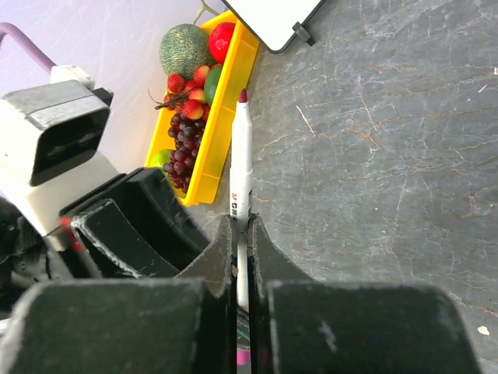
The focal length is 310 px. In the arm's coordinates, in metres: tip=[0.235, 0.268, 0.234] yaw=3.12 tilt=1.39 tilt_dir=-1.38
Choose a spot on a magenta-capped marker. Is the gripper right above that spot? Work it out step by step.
Magenta-capped marker: at (243, 99)
Spot straight below the gripper: (420, 267)
Offset right in the image ≈ 0.031 m (measured in the arm's xy plane; from this camera angle, the point appears left of the landing spot)
Offset up in the image ≈ 0.043 m
Image right, in the arm's axes = (cos(yaw), sin(yaw)) = (cos(3.12), sin(3.12)) = (-1.000, 0.022)
Image up, in the arm's axes = (-sin(yaw), cos(yaw)) = (-0.022, -1.000)
Move = offset right × image right + offset up × image up = 0.031 × (-1.000, 0.022) + 0.043 × (-0.022, -1.000) = (-0.032, -0.042) m
Target = tip + move = (0.235, 0.268) + (-0.032, -0.042) = (0.203, 0.226) m
Length of the move = √((-0.032)² + (-0.042)²) = 0.053 m
Lined up (within 0.02 m)? 0.053 ≥ 0.02, so no
